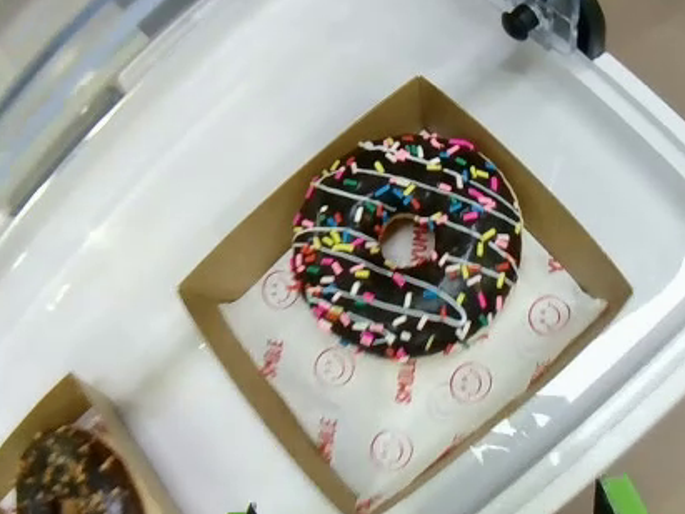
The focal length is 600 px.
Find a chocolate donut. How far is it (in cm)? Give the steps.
Location: (415, 311)
Edges: (313, 308), (504, 181)
Size in the image = sqrt((504 - 313)^2 + (308 - 181)^2) = 229 px
Real size: about 8.9 cm
Distance = focal length * real size / size in the image = 600 * 8.9 / 229 = 23.3 cm
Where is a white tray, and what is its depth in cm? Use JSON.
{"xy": [282, 57], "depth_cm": 29.0}
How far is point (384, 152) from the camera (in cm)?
23.3
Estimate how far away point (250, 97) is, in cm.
29.1
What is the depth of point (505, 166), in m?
0.238
